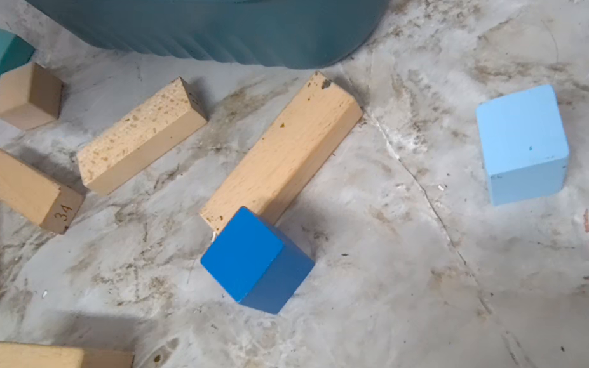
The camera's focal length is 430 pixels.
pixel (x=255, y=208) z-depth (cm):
21.0
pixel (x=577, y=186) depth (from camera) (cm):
15.7
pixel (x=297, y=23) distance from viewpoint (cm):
20.9
